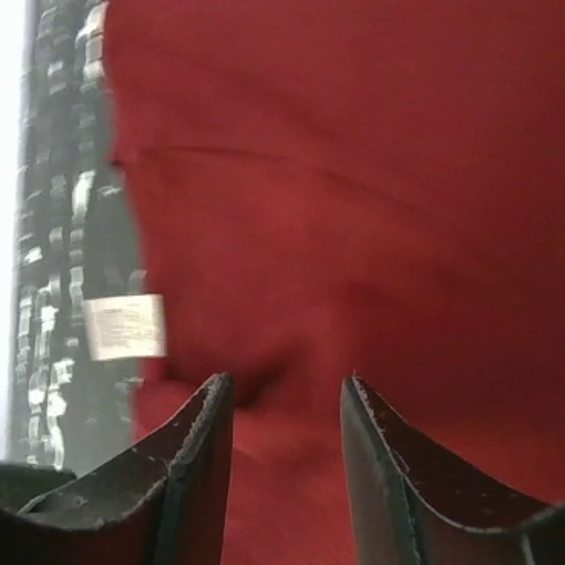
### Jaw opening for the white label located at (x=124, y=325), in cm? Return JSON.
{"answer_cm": 3.6}

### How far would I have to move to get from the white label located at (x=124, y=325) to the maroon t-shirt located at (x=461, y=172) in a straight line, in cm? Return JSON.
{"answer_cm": 18.8}

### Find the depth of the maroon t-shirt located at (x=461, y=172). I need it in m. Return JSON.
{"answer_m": 0.155}

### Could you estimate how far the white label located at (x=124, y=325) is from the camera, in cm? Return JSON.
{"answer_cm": 28.9}

